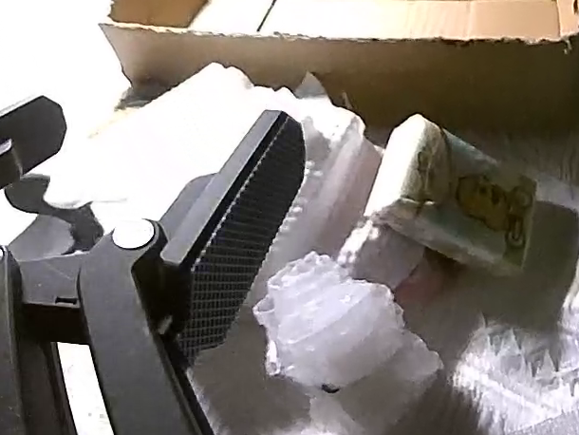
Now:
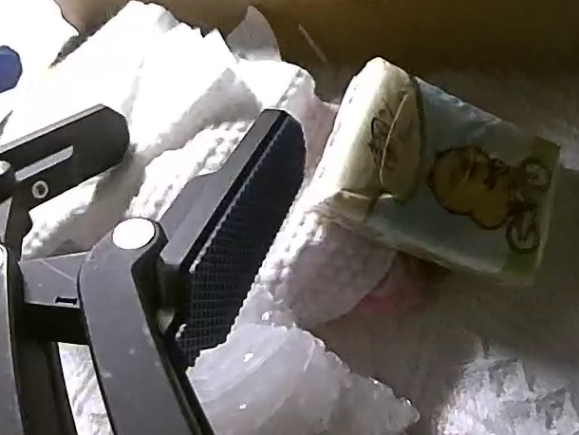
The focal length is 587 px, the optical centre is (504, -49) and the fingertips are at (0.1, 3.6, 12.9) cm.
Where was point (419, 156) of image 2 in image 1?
[449, 179]
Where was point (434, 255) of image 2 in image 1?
[456, 249]
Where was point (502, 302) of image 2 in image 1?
[498, 287]
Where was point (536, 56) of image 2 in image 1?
[517, 122]
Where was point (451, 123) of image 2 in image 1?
[468, 160]
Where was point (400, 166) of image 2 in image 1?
[437, 183]
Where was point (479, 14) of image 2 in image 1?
[481, 89]
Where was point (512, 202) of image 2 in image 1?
[508, 214]
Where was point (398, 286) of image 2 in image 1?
[425, 275]
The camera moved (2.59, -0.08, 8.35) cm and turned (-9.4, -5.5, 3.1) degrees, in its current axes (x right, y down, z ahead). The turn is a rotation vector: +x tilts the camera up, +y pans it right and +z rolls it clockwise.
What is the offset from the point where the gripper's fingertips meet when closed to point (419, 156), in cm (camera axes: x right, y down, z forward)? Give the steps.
In image 1: (449, 179)
Lens distortion: significant, but it mostly cancels in the depth
Without the rotation = (449, 179) rotated by (9.4, 5.5, -3.1) degrees = (516, 74)
Shift in x = 516 − 419 = 97 px
Pixels from centre = 516 − 504 = 12 px
Depth = (focal length × move right − pixels from centre × move ahead) / shift = (587 × 2.59 − 12 × 8.35) / 97 = (1520.33 − 100.2) / 97 = 1420.13 / 97 = 14.6 cm
Right of the camera ≈ -2.2 cm
Down from the camera ≈ 5.4 cm
Offset = (right, down, depth) − fingertips = (-2.2, 5.4, 14.6) − (0.1, 3.6, 12.9) = (-2.3, 1.8, 1.7) cm
Between the fingers? no
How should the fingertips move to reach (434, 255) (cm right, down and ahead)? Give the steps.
In image 1: (456, 249)
Lens distortion: significant, but it mostly cancels in the depth
Without the rotation = (456, 249) rotated by (9.4, 5.5, -3.1) degrees = (526, 136)
Shift in y = 136 − 255 = -119 px
Pixels from centre = 136 − (-49) = 185 px
Depth = (focal length × move down − pixels from centre × move ahead) / shift = (587 × (-0.08) − 185 × 8.35) / (-119) = (-46.96 − 1544.75) / (-119) = -1591.71 / (-119) = 13.4 cm
Right of the camera ≈ -1.8 cm
Down from the camera ≈ 7.7 cm
Offset = (right, down, depth) − fingertips = (-1.8, 7.7, 13.4) − (0.1, 3.6, 12.9) = (-1.9, 4.1, 0.5) cm
Between the fingers? no
